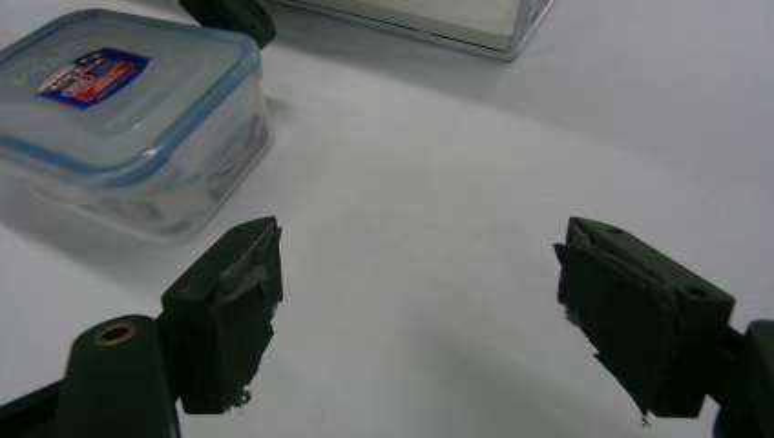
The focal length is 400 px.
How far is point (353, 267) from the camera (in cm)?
16.3
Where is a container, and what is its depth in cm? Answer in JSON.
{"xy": [135, 135], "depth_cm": 14.2}
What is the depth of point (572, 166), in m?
0.185
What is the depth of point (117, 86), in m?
0.160
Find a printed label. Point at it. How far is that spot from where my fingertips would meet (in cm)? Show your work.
Where the fingertips would meet: at (417, 249), depth ≈ 11.2 cm
Printed label: at (90, 79), depth ≈ 16.4 cm
Ahead = object depth - fingertip depth = 16.4 - 11.2 = 5.2 cm
Right of the fingertips ≈ -13.2 cm
Down from the fingertips ≈ -6.7 cm
Total distance = sqrt(ahead^2 + right^2 + down^2) = sqrt(5.2^2 + (-13.2)^2 + (-6.7)^2) = 15.7 cm
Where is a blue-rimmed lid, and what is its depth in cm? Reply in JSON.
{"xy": [117, 79], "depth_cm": 16.3}
